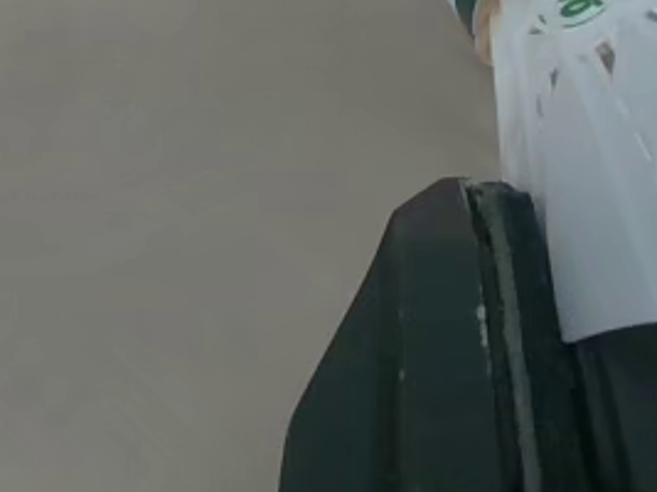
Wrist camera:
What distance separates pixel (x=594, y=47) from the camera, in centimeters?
9.9
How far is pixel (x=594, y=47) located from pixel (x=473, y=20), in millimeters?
18
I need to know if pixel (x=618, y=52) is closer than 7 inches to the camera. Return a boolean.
True
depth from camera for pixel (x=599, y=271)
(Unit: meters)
0.070
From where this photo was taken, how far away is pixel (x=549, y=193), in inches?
3.3
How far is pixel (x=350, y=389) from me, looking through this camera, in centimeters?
6.7
